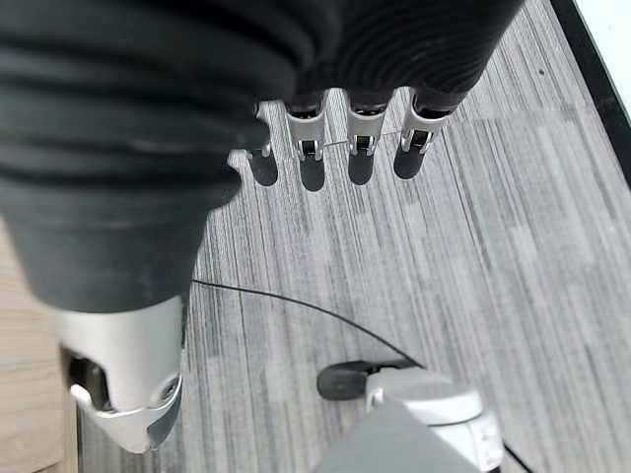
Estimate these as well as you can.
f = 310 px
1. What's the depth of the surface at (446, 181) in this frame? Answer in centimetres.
I'd estimate 66.8 centimetres.
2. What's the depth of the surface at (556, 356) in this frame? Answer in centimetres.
I'd estimate 59.0 centimetres.
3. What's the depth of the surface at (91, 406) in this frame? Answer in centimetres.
I'd estimate 12.0 centimetres.
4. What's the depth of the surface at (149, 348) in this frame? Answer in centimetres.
I'd estimate 10.4 centimetres.
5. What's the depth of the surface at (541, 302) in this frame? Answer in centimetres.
I'd estimate 61.1 centimetres.
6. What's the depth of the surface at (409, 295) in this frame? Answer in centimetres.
I'd estimate 62.4 centimetres.
